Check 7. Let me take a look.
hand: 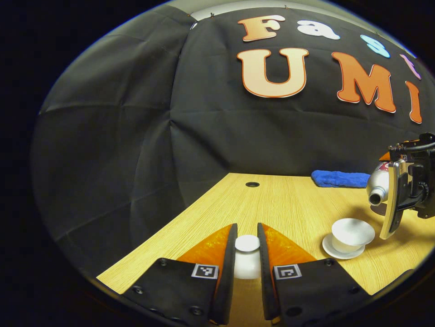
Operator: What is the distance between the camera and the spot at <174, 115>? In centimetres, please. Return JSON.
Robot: {"estimate_cm": 60.9}
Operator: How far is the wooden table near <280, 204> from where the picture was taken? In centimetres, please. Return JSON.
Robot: {"estimate_cm": 36.3}
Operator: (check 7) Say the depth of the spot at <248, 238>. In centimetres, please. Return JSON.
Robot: {"estimate_cm": 11.0}
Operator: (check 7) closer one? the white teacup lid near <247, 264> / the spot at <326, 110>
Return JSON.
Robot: {"estimate": "white teacup lid near <247, 264>"}
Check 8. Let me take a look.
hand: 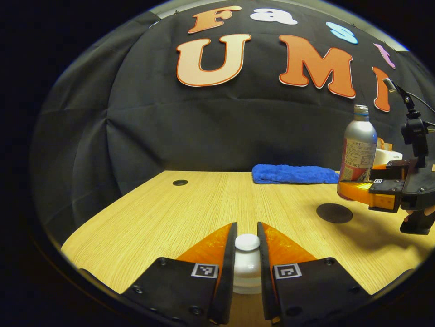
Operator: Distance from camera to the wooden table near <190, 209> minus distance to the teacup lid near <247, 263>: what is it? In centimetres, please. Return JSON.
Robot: {"estimate_cm": 24.9}
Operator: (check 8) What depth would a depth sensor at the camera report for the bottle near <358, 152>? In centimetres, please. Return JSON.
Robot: {"estimate_cm": 14.2}
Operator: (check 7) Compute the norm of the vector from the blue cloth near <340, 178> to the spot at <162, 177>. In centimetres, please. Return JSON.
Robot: {"estimate_cm": 73.2}
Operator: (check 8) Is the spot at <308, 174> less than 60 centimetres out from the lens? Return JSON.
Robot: {"estimate": true}
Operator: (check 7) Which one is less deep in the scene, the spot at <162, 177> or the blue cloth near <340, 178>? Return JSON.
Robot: {"estimate": "blue cloth near <340, 178>"}
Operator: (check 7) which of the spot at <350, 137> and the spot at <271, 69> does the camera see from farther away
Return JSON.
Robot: {"estimate": "spot at <271, 69>"}
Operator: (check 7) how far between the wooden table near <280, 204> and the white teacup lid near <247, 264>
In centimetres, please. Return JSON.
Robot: {"estimate_cm": 32.6}
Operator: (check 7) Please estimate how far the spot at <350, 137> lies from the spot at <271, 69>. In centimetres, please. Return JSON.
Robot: {"estimate_cm": 48.0}
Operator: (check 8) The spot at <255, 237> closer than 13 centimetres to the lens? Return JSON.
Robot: {"estimate": true}
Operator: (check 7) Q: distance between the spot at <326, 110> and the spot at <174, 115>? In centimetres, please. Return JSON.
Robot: {"estimate_cm": 66.0}
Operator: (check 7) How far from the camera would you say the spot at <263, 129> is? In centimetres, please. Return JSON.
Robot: {"estimate_cm": 55.9}
